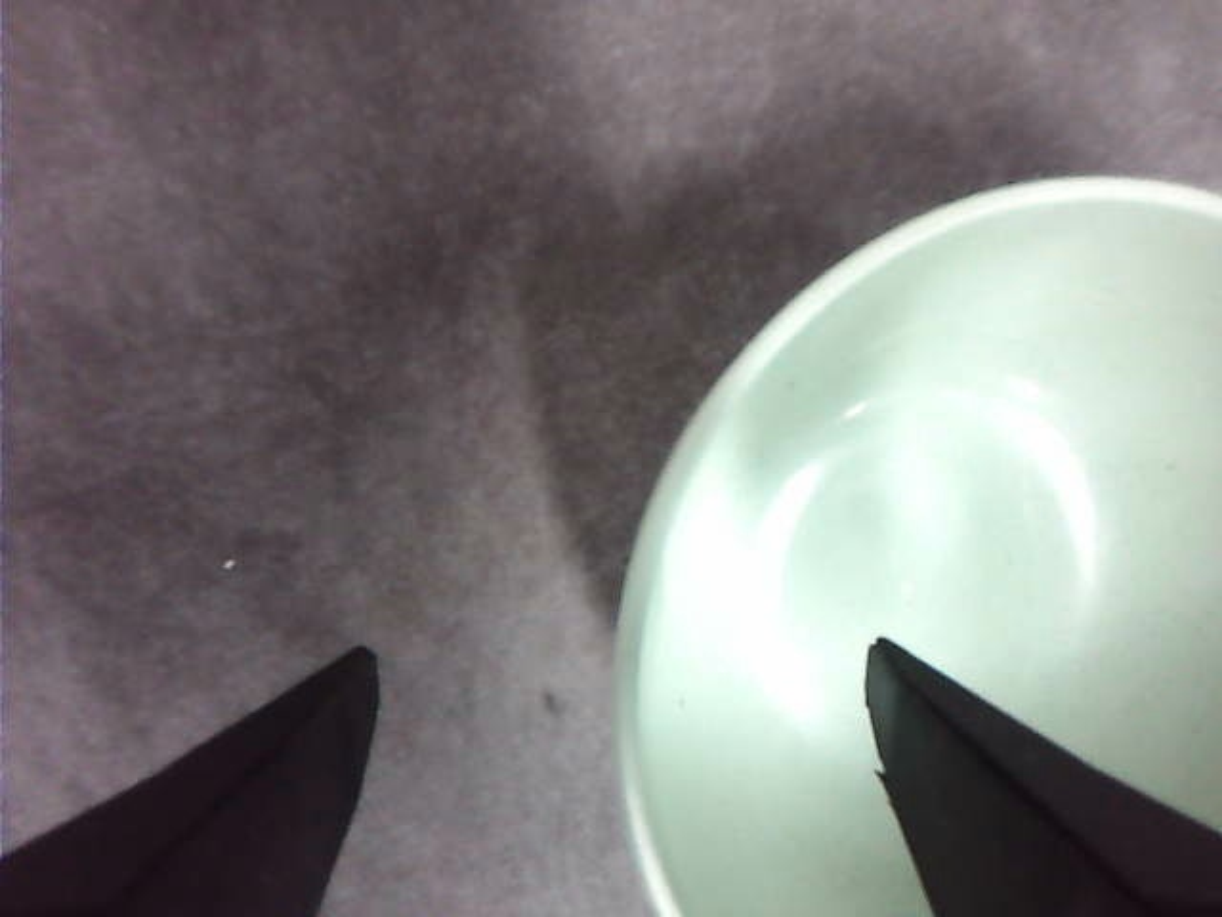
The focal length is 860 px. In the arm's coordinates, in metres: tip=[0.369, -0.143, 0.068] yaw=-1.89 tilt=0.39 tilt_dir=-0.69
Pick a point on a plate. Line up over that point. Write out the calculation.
Plate: at (957, 459)
Going straight down, the gripper lands at: (632, 668)
Offset right in the picture ~ 0.067 m
Offset up in the picture ~ 0.030 m
Picture right, in the arm's axes = (cos(yaw), sin(yaw)) = (cos(-1.89), sin(-1.89)) = (-0.314, -0.949)
Picture up, in the arm's axes = (-sin(yaw), cos(yaw)) = (0.949, -0.314)
Move = offset right * picture right + offset up * picture up = 0.067 * (-0.314, -0.949) + 0.030 * (0.949, -0.314) = (0.007, -0.073) m
Target = tip + move = (0.369, -0.143) + (0.007, -0.073) = (0.376, -0.216) m
Distance to move = sqrt(0.007**2 + (-0.073)**2) = 0.073 m
Lined up to begin with (within 0.02 m)? 0.073 >= 0.02, so no
